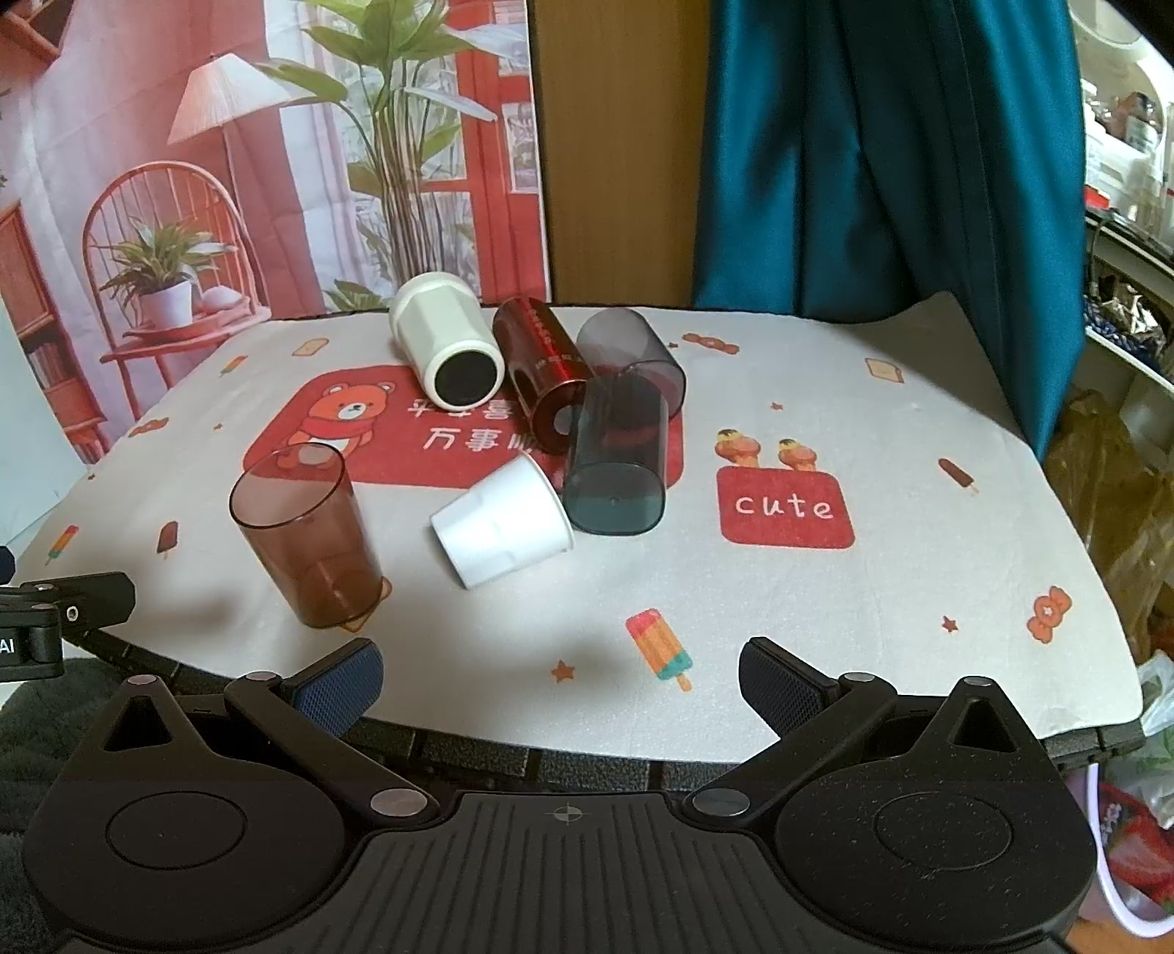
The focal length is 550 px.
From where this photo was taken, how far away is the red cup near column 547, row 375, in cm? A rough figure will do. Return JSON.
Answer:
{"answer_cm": 39}
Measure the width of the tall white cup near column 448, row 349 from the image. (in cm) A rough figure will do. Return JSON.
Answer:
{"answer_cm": 8}
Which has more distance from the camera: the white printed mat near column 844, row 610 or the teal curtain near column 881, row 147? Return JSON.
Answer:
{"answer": "teal curtain"}
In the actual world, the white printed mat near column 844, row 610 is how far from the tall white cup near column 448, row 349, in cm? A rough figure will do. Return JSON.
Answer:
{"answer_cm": 34}
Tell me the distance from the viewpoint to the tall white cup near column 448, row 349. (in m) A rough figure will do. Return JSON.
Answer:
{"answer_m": 0.41}
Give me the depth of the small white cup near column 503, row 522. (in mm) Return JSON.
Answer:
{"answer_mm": 293}
